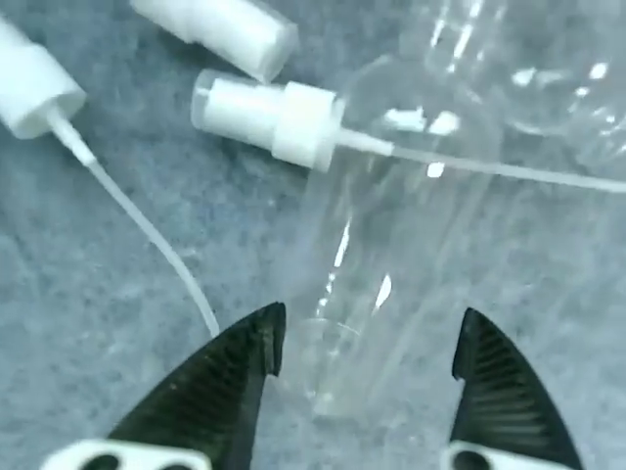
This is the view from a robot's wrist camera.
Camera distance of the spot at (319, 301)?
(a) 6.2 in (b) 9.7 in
(a)
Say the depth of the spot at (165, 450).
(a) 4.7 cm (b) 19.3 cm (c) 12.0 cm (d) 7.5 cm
(d)
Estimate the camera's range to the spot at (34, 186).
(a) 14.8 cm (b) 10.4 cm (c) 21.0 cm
(a)
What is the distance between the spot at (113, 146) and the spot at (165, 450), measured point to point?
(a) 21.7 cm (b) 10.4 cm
(b)
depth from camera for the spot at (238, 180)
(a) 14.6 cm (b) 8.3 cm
(a)
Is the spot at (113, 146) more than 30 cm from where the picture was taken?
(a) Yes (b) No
(b)
